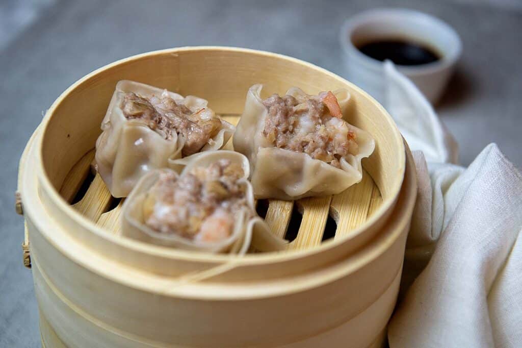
> Ignore everything else; how wide is the white ceramic bowl at (x=404, y=31)?
Around 3.0 inches
